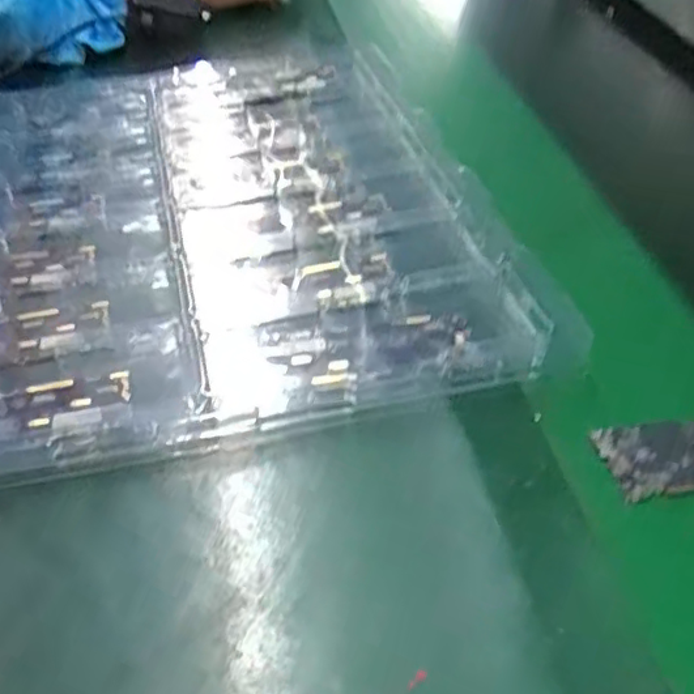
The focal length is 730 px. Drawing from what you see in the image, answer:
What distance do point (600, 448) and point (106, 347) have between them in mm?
278

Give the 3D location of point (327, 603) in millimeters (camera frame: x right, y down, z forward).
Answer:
(-8, 111, 305)

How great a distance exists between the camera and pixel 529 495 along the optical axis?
0.34 metres

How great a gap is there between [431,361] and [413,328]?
3.1cm

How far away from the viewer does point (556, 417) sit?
1.261 feet

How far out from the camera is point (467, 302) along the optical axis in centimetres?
44.0

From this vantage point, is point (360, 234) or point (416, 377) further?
point (360, 234)

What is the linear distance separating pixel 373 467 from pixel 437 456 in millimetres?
32

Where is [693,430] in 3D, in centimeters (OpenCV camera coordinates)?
(17.7, 4.4, 38.1)

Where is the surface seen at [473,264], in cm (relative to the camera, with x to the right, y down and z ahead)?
(7.7, -4.8, 46.4)

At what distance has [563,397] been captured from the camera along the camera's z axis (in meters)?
0.39

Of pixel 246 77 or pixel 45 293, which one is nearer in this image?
pixel 45 293

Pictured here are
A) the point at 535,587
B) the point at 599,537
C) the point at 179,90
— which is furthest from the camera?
the point at 179,90

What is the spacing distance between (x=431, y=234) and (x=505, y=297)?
0.261 feet

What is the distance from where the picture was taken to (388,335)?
42.4cm

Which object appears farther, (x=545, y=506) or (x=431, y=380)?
(x=431, y=380)

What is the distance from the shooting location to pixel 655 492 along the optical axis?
352 millimetres

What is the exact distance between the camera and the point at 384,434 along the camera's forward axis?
1.197 feet

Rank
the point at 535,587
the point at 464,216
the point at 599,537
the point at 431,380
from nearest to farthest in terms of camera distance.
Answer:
the point at 535,587
the point at 599,537
the point at 431,380
the point at 464,216

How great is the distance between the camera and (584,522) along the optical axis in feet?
1.10

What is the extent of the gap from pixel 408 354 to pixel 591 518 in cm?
13.1

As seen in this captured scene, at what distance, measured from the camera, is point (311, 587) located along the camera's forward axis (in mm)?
309

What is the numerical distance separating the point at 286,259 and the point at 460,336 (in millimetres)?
135
